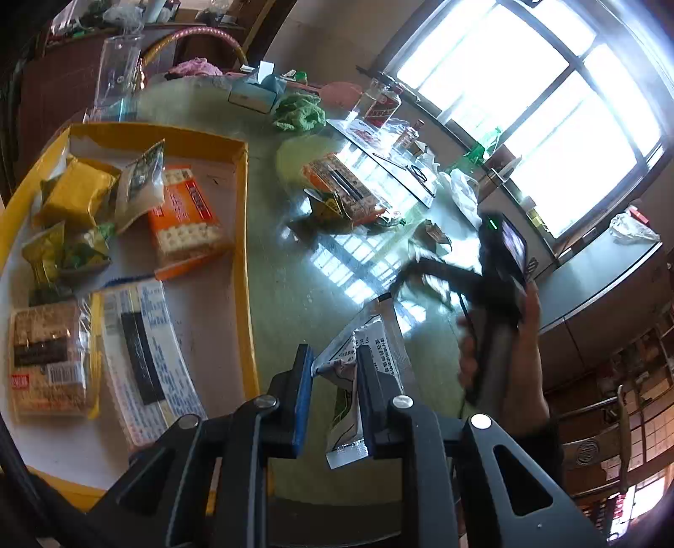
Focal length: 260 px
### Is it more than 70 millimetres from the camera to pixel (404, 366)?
yes

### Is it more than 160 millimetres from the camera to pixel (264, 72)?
yes

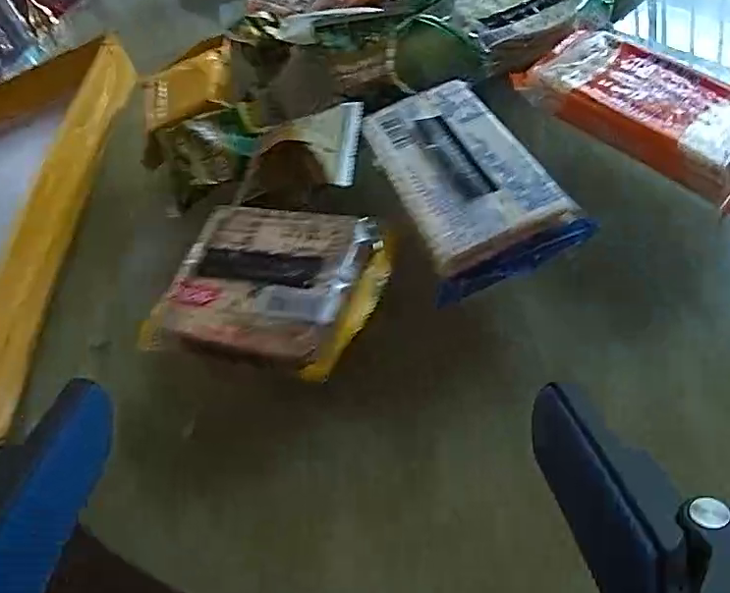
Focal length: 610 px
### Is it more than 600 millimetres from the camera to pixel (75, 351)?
no

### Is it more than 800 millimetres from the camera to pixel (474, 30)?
no

